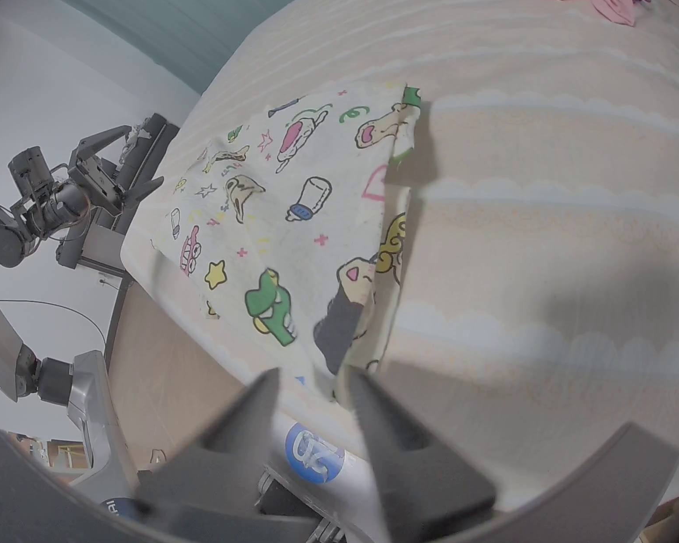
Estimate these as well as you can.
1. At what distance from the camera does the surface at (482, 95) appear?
That's 0.125 m.
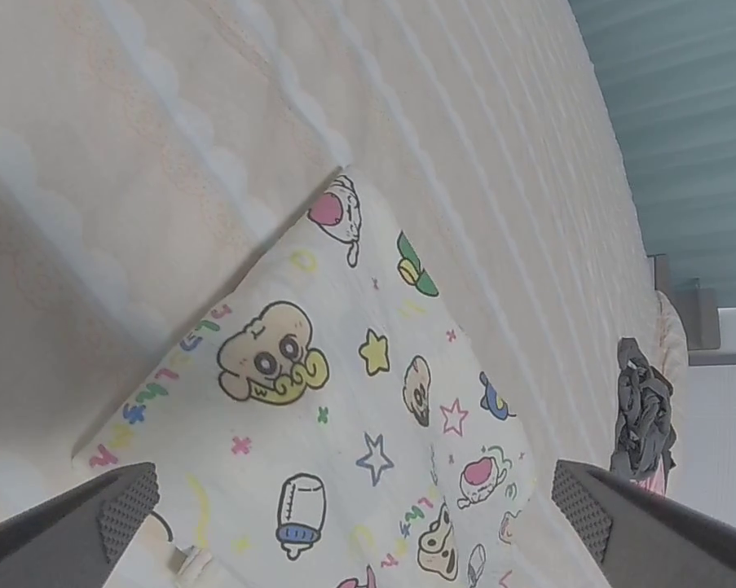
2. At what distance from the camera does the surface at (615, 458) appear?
That's 0.763 m.
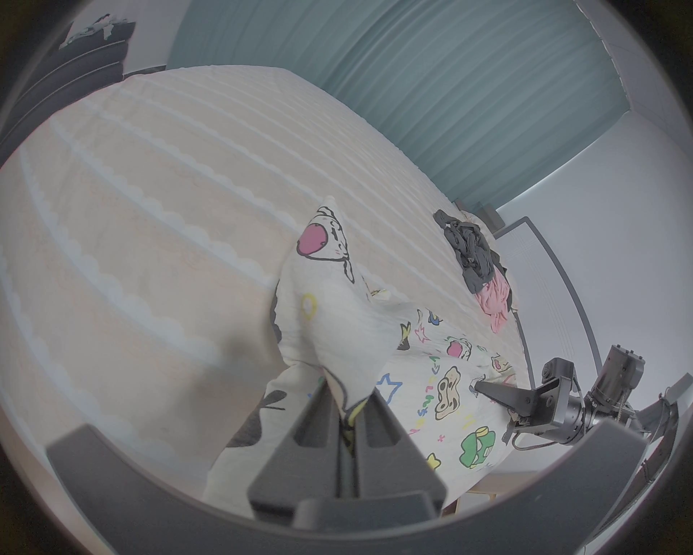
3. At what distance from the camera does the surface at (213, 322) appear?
That's 0.118 m.
